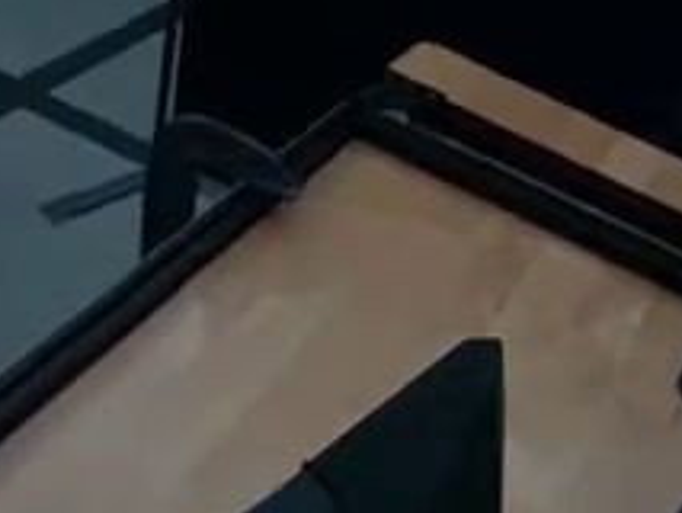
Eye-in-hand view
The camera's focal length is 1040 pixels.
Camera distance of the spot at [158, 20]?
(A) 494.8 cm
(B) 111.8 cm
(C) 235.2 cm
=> C
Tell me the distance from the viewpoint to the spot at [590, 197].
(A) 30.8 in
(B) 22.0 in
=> A
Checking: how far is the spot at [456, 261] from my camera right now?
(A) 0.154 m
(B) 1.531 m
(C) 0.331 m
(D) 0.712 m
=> D
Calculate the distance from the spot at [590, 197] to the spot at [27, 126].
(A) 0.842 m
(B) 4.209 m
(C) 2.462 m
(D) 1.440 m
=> D
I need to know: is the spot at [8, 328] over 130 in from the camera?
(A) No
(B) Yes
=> A
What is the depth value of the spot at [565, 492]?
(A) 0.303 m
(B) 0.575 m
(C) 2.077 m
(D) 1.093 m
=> B
